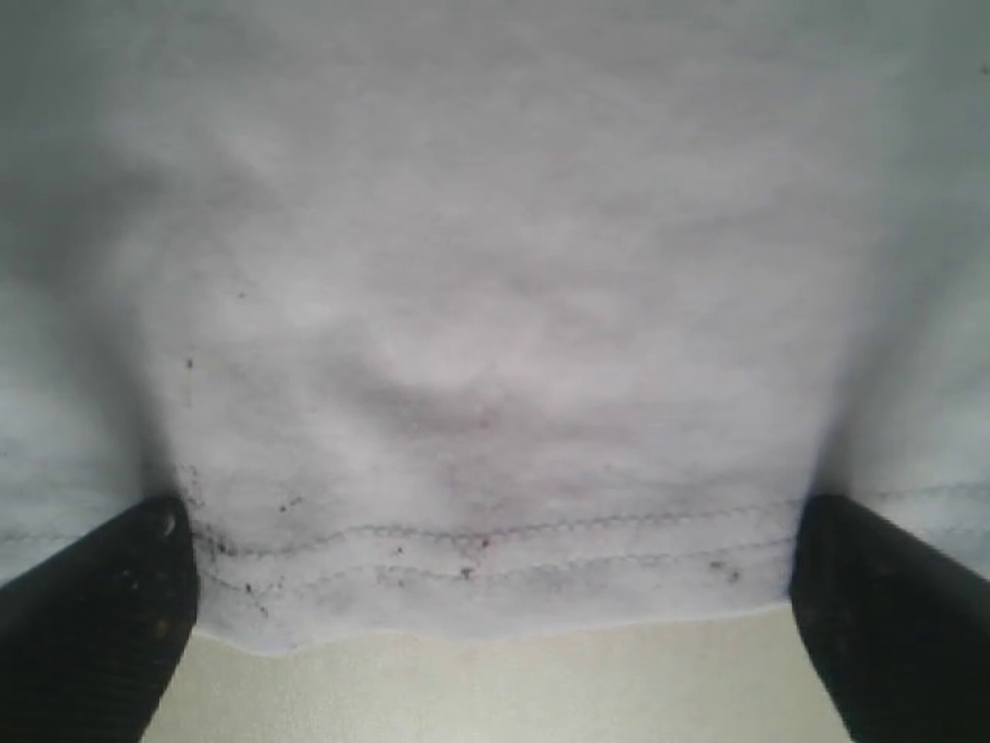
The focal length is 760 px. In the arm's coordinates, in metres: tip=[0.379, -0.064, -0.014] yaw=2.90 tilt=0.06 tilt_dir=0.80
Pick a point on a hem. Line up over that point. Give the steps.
Hem: pixel (495, 558)
Spot straight below the gripper: (502, 546)
Error right in the image ≈ -0.001 m
Error up in the image ≈ -0.002 m
Image right, in the arm's axes = (cos(yaw), sin(yaw)) = (cos(2.90), sin(2.90)) = (-0.971, 0.239)
Image up, in the arm's axes = (-sin(yaw), cos(yaw)) = (-0.239, -0.971)
Move = error right · image right + error up · image up = -0.001 · (-0.971, 0.239) + (-0.002) · (-0.239, -0.971) = (0.001, 0.002) m
New position = tip + move = (0.379, -0.064) + (0.001, 0.002) = (0.380, -0.062) m
Length of the move = √(0.001² + 0.002²) = 0.002 m
Already lined up (within 0.02 m)? 0.002 < 0.02, so yes
